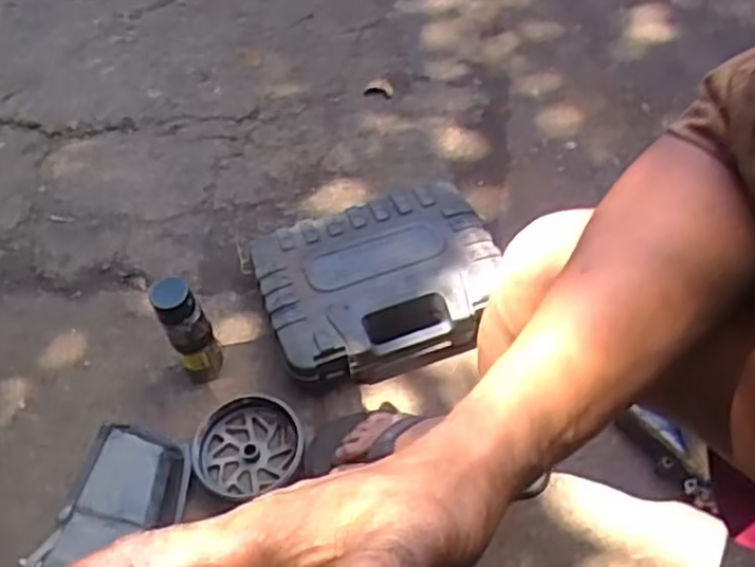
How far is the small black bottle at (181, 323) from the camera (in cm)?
92.6
